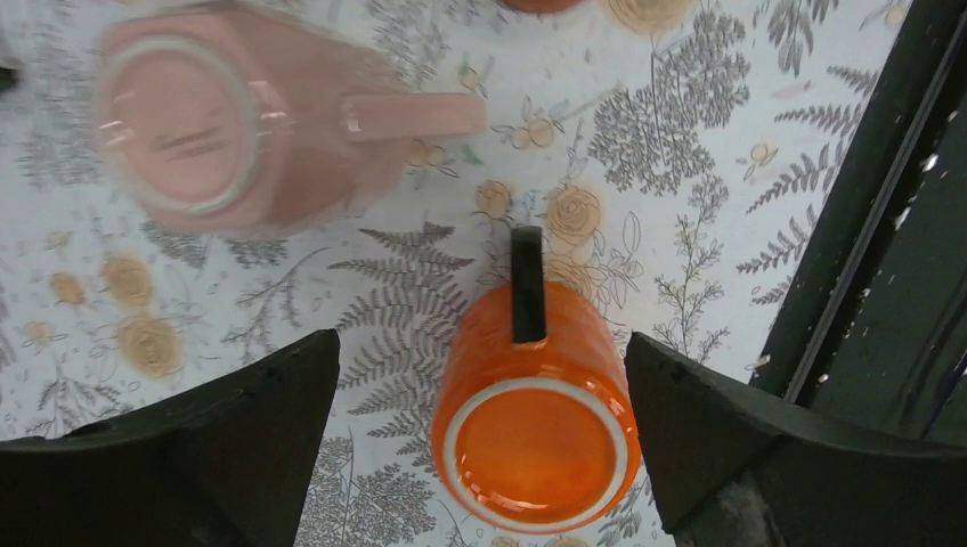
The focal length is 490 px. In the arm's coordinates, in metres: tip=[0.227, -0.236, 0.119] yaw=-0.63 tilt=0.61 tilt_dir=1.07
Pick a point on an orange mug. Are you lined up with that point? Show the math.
Orange mug: pixel (535, 432)
Where the gripper would land if it went straight down: (500, 260)
Gap right in the picture ≈ 0.019 m
Gap up in the picture ≈ -0.044 m
Picture right, in the arm's axes = (cos(yaw), sin(yaw)) = (cos(-0.63), sin(-0.63)) = (0.808, -0.589)
Picture up, in the arm's axes = (-sin(yaw), cos(yaw)) = (0.589, 0.808)
Move = gap right × picture right + gap up × picture up = 0.019 × (0.808, -0.589) + (-0.044) × (0.589, 0.808) = (-0.011, -0.047) m
Target = tip + move = (0.227, -0.236) + (-0.011, -0.047) = (0.216, -0.283) m
Length of the move = √((-0.011)² + (-0.047)²) = 0.048 m
Lined up (within 0.02 m)? 0.048 ≥ 0.02, so no
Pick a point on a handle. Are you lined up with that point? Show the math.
Handle: pixel (431, 114)
Where the gripper would land if it went straight down: (500, 260)
Gap right in the picture ≈ -0.021 m
Gap up in the picture ≈ 0.068 m
Picture right, in the arm's axes = (cos(yaw), sin(yaw)) = (cos(-0.63), sin(-0.63)) = (0.808, -0.589)
Picture up, in the arm's axes = (-sin(yaw), cos(yaw)) = (0.589, 0.808)
Move = gap right × picture right + gap up × picture up = -0.021 × (0.808, -0.589) + 0.068 × (0.589, 0.808) = (0.023, 0.067) m
Target = tip + move = (0.227, -0.236) + (0.023, 0.067) = (0.250, -0.169) m
Length of the move = √(0.023² + 0.067²) = 0.071 m
Lined up (within 0.02 m)? 0.071 ≥ 0.02, so no
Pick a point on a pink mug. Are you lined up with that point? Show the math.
Pink mug: pixel (260, 116)
Where the gripper would land if it went straight down: (500, 260)
Gap right in the picture ≈ -0.059 m
Gap up in the picture ≈ 0.064 m
Picture right, in the arm's axes = (cos(yaw), sin(yaw)) = (cos(-0.63), sin(-0.63)) = (0.808, -0.589)
Picture up, in the arm's axes = (-sin(yaw), cos(yaw)) = (0.589, 0.808)
Move = gap right × picture right + gap up × picture up = -0.059 × (0.808, -0.589) + 0.064 × (0.589, 0.808) = (-0.010, 0.086) m
Target = tip + move = (0.227, -0.236) + (-0.010, 0.086) = (0.217, -0.150) m
Length of the move = √((-0.010)² + 0.086²) = 0.087 m
Lined up (within 0.02 m)? 0.087 ≥ 0.02, so no
